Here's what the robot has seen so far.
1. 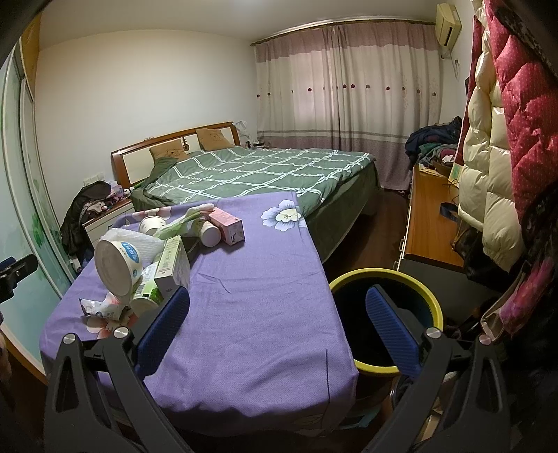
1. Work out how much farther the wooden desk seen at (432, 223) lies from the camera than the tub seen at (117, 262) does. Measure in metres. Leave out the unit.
0.52
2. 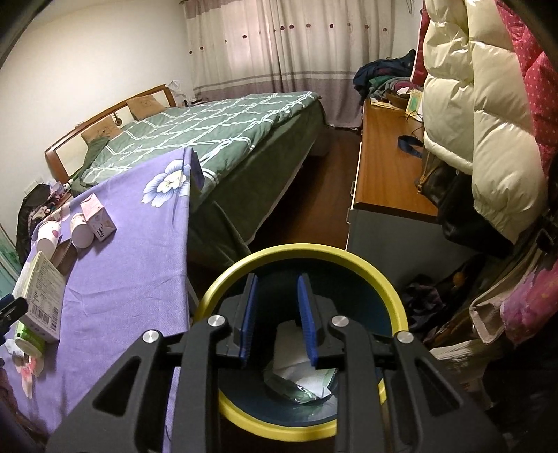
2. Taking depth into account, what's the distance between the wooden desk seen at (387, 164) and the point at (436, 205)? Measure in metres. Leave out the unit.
0.25
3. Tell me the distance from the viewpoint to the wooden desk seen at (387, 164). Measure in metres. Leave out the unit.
0.65
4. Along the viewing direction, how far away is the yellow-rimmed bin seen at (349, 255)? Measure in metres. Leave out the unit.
0.26
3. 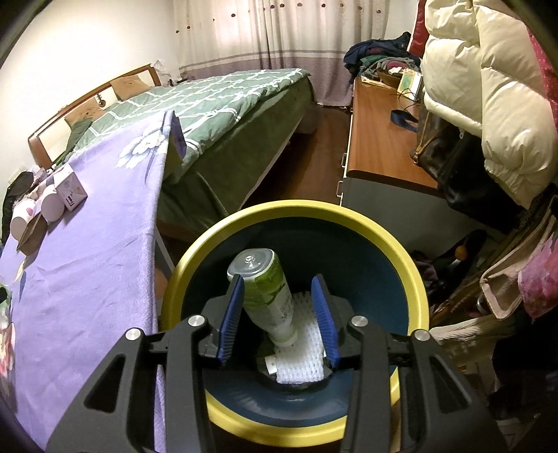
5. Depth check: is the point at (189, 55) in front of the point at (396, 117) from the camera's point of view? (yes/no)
No.
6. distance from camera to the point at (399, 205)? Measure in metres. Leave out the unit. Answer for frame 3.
0.50
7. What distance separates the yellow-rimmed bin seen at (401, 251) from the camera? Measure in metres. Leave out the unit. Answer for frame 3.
0.18
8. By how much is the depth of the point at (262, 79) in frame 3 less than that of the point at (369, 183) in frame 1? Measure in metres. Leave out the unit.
0.51
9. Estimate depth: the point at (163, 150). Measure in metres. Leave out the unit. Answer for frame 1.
2.15
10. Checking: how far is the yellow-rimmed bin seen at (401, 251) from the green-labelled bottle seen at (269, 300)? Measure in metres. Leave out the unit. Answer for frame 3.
0.14
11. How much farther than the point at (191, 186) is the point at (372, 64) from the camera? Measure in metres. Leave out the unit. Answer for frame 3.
0.67
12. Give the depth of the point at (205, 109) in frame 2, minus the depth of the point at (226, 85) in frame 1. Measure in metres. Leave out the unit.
-0.90
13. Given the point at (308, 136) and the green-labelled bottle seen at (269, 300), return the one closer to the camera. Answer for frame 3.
green-labelled bottle seen at (269, 300)
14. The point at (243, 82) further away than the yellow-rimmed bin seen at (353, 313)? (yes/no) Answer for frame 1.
Yes.
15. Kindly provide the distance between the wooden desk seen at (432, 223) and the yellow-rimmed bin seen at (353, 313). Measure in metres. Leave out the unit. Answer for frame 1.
0.66
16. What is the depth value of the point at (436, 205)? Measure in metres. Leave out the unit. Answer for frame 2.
0.47
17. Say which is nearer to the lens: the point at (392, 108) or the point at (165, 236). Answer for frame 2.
point at (165, 236)
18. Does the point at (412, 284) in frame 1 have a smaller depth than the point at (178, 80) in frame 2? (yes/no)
Yes.
